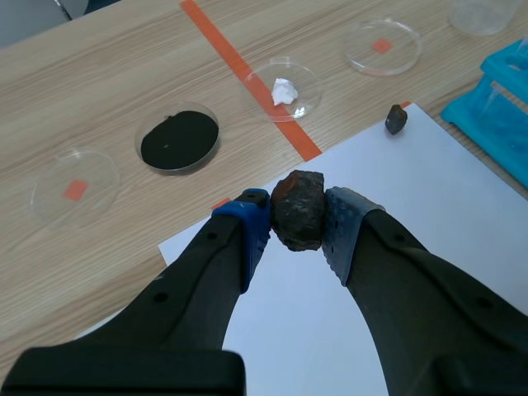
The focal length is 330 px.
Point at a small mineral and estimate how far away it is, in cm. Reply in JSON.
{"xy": [298, 195], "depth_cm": 12.3}
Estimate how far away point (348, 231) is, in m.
0.11
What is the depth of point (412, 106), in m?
0.34
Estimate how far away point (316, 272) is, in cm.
26.3
